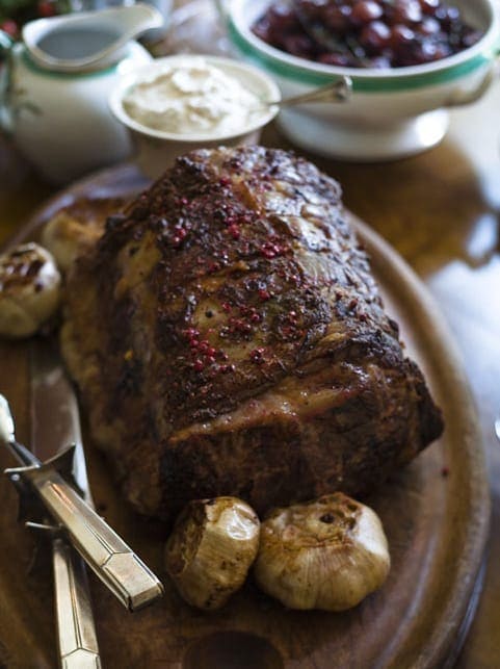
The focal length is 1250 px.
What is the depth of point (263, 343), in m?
0.627
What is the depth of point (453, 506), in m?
0.664
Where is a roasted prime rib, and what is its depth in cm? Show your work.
Location: (240, 340)
Edge pixels: (140, 197), (352, 493)
Span in the image = sqrt((352 - 140)^2 + (493 - 197)^2) = 364 px
True span: about 18.8 cm
Depth = focal length * true span / span in the image = 1250 * 18.8 / 364 = 64.6 cm
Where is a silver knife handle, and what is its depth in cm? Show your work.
Location: (97, 541)
Edge pixels: (32, 467), (150, 602)
Span in the image = sqrt((150 - 32)^2 + (602 - 467)^2) = 179 px
True span: about 8.5 cm
Depth = focal length * true span / span in the image = 1250 * 8.5 / 179 = 59.4 cm
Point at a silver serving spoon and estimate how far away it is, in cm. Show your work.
Location: (318, 94)
Edge pixels: (262, 105), (351, 86)
Span in the image = sqrt((351 - 262)^2 + (105 - 86)^2) = 91 px
True span: about 6.2 cm
Depth = focal length * true span / span in the image = 1250 * 6.2 / 91 = 85.2 cm
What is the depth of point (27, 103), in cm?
88.2
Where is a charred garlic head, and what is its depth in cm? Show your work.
Location: (322, 554)
Edge pixels: (255, 565), (386, 543)
Span in the image = sqrt((386 - 255)^2 + (565 - 543)^2) = 133 px
True span: about 6.4 cm
Depth = focal length * true span / span in the image = 1250 * 6.4 / 133 = 60.2 cm
